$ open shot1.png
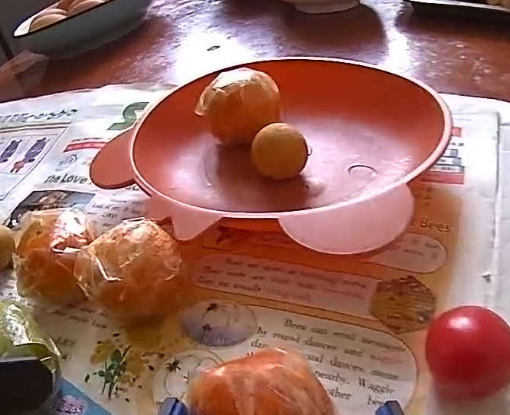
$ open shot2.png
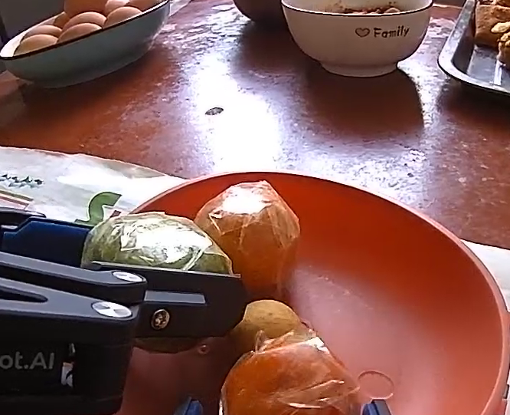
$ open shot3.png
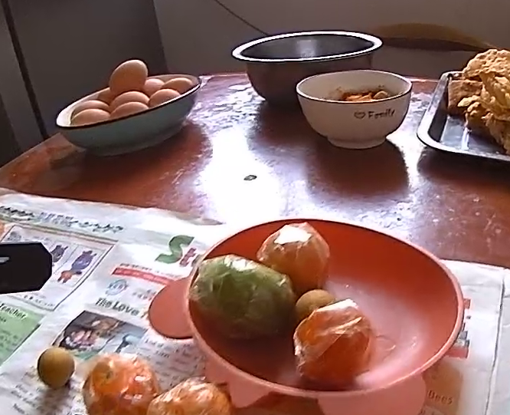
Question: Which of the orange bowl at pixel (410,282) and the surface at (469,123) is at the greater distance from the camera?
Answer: surface at (469,123)

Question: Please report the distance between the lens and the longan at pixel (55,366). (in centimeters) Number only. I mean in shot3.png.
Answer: 23.8

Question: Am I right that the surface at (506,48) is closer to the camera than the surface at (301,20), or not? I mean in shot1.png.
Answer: Yes.

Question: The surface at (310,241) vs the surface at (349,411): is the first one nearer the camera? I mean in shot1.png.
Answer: No.

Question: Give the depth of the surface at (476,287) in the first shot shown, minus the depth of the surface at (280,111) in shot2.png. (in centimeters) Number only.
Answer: -15.8

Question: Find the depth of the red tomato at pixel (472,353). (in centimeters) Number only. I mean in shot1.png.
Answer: 11.4

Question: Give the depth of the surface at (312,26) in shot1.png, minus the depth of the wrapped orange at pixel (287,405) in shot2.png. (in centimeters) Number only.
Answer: 28.1

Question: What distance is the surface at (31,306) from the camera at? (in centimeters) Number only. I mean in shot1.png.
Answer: 19.5

